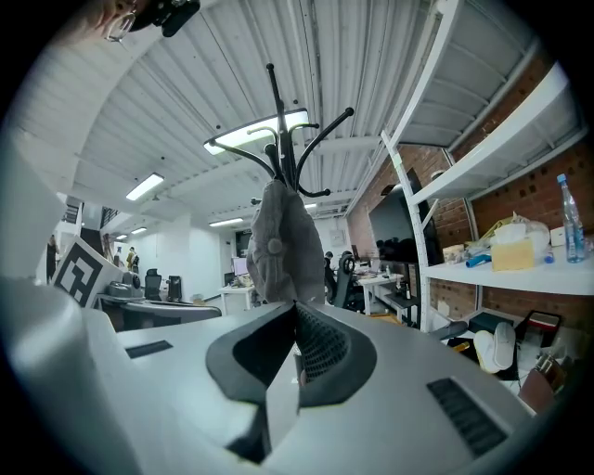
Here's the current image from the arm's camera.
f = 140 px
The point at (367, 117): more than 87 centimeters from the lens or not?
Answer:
Yes
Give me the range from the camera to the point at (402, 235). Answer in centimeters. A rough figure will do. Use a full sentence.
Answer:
The z-distance from the camera to the point at (402, 235) is 115 centimeters.
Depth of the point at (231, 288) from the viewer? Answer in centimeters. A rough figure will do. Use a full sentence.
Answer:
The range from the camera to the point at (231, 288) is 227 centimeters.
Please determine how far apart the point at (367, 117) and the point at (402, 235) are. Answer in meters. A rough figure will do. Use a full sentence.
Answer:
Measured in 3D, the distance from the point at (367, 117) to the point at (402, 235) is 1.67 meters.
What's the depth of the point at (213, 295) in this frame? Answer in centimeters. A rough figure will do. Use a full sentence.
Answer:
The point at (213, 295) lies at roughly 416 centimeters from the camera.
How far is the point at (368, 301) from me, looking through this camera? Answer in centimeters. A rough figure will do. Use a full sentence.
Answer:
The point at (368, 301) is at a depth of 166 centimeters.
